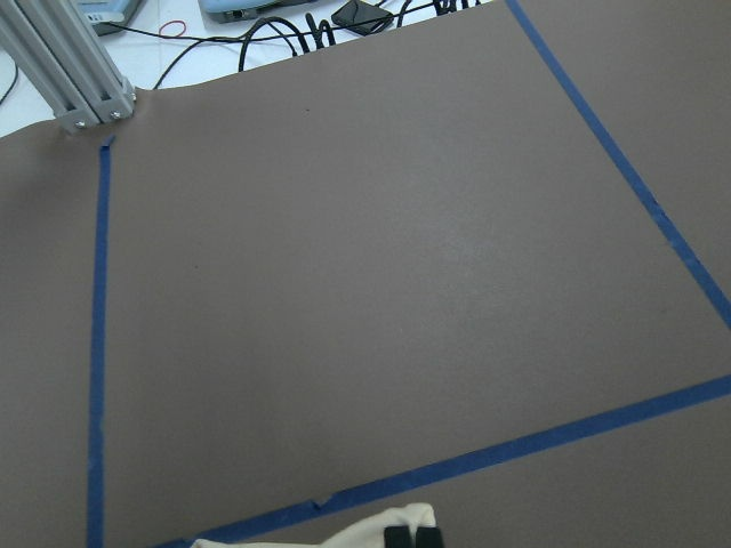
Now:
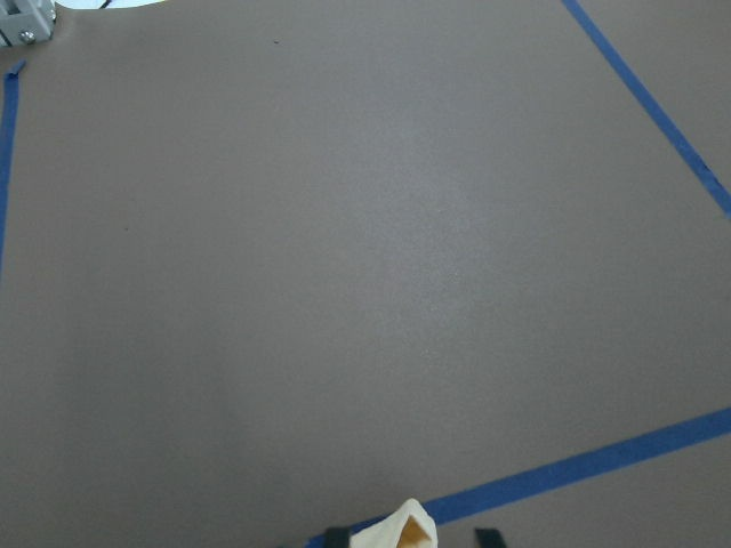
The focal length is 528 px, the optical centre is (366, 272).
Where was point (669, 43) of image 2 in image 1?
[634, 95]
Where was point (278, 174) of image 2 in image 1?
[309, 219]
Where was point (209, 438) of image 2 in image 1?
[261, 422]
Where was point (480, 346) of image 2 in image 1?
[463, 351]
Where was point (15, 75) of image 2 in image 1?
[107, 147]
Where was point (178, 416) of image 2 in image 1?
[238, 406]
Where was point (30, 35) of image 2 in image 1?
[117, 115]
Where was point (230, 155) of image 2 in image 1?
[272, 206]
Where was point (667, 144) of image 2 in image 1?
[625, 183]
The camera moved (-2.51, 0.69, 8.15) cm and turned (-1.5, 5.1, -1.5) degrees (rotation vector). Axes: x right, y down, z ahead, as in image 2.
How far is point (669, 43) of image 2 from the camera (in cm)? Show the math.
Same point in image 1: (634, 95)
Lens distortion: small
Without the rotation = (634, 95) rotated by (1.5, -5.1, 1.5) degrees = (584, 93)
Parallax in x = 584 - 669 = -85 px
Pixels from centre = 584 - 366 = 218 px
Depth = (focal length * move right - pixels from centre * move ahead) / parallax = (528 * (-2.51) - 218 * 8.15) / (-85) = (-1325.28 - 1776.7) / (-85) = -3101.98 / (-85) = 36.5 cm
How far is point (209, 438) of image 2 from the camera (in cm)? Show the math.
Same point in image 1: (261, 422)
Lens distortion: small
Without the rotation = (261, 422) rotated by (1.5, -5.1, 1.5) degrees = (208, 407)
Parallax in y = 407 - 438 = -31 px
Pixels from centre = 407 - 272 = 135 px
Depth = (focal length * move down - pixels from centre * move ahead) / parallax = (528 * 0.69 - 135 * 8.15) / (-31) = (364.32 - 1100.25) / (-31) = -735.93 / (-31) = 23.7 cm
